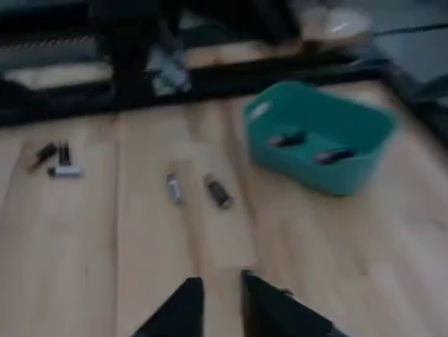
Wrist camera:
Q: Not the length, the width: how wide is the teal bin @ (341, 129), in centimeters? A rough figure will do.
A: around 16 centimeters
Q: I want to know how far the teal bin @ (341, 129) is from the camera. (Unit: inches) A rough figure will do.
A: around 19 inches
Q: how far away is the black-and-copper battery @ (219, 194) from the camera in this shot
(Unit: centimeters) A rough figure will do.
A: around 44 centimeters
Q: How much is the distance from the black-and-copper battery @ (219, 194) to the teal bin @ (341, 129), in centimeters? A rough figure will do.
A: around 17 centimeters
